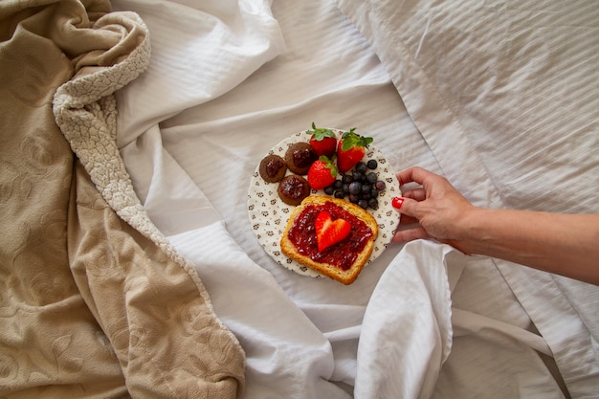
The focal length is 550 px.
Is the gap between the camera and the strawberry at x=351, y=149 smaller than 200 cm? Write 1 for yes and 0 for no. Answer: 1
Let me know the depth of the point at x=277, y=92. Use cm. Answer: 82.3
how far away is the heart-shaped strawberry slice at x=330, y=230 from the camera in this shot
Use cm. Answer: 72.0
